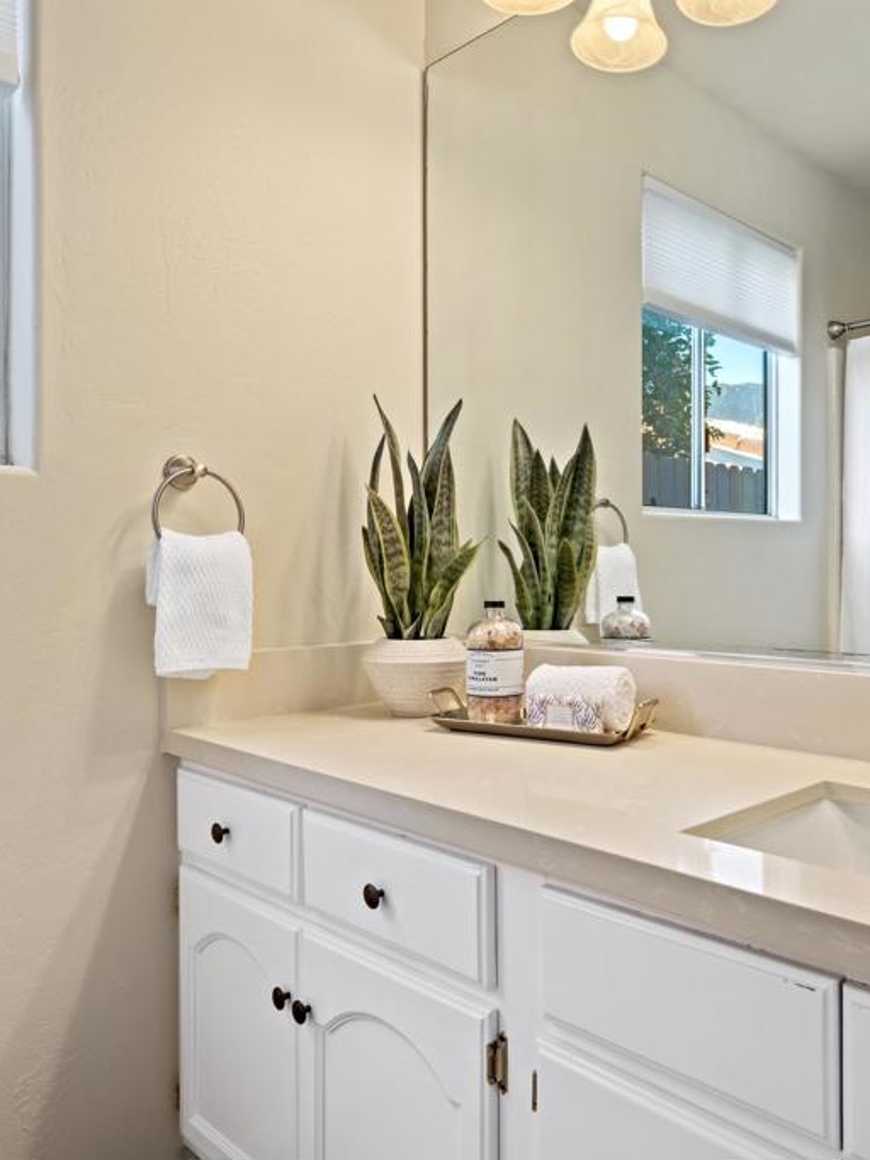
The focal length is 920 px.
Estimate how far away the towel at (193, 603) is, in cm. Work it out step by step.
Endpoints: (199, 535), (199, 679)
Real span: about 23.6 cm
Span in pixels = 679 - 535 = 144 px
Depth = focal length * real span / span in pixels = 920 * 23.6 / 144 = 150.8 cm
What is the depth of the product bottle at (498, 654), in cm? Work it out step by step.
Endpoints: (496, 599), (495, 723)
Real span: about 20.5 cm
Span in pixels = sqrt((496 - 495)^2 + (723 - 599)^2) = 124 px
Depth = focal length * real span / span in pixels = 920 * 20.5 / 124 = 152.1 cm
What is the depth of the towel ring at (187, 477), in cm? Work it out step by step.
Endpoints: (151, 505), (244, 506)
Real span: about 15.4 cm
Span in pixels = sqrt((244 - 151)^2 + (506 - 505)^2) = 93 px
Depth = focal length * real span / span in pixels = 920 * 15.4 / 93 = 152.3 cm
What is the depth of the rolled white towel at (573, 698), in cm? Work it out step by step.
Endpoints: (523, 697), (637, 700)
Real span: about 17.6 cm
Span in pixels = sqrt((637 - 523)^2 + (700 - 697)^2) = 114 px
Depth = focal length * real span / span in pixels = 920 * 17.6 / 114 = 142.0 cm
